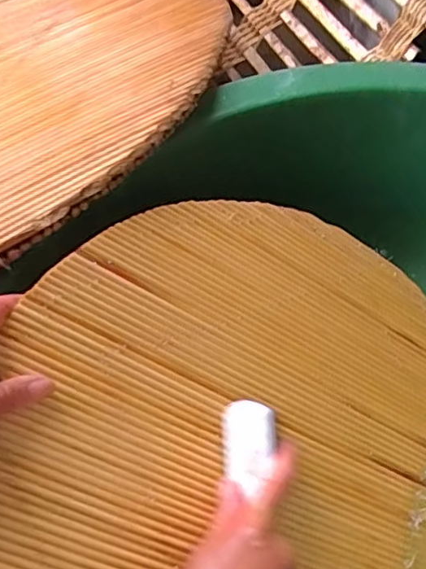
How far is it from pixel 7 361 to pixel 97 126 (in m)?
0.210

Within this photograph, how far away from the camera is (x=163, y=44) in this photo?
1.835ft

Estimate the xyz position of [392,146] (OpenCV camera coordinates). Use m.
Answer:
(0.183, -0.140, 0.551)

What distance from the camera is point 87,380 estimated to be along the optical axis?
40.2 centimetres

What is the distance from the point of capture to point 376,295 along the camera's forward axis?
1.666 feet

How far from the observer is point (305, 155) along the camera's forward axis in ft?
1.810

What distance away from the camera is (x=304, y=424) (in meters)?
0.449

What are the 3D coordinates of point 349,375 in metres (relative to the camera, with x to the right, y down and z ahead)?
(0.121, 0.080, 0.476)

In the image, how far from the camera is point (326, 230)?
1.674 ft

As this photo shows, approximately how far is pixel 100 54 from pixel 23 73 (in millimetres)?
78

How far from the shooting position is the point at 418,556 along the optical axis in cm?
43.4

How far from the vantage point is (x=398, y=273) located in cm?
52.8

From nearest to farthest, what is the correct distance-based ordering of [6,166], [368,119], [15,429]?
[15,429]
[6,166]
[368,119]

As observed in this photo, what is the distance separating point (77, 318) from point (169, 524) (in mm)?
154

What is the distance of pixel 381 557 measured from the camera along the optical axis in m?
0.430

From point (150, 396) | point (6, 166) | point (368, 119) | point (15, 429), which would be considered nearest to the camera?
point (15, 429)

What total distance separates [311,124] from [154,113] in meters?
0.152

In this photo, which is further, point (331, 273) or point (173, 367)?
point (331, 273)

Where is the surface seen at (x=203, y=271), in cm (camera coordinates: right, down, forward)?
(-0.5, -1.0, 45.9)

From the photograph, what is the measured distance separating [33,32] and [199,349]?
44.7cm

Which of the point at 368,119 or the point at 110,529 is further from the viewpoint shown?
the point at 368,119

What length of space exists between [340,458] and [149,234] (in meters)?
0.236

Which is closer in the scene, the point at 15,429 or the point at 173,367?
the point at 15,429
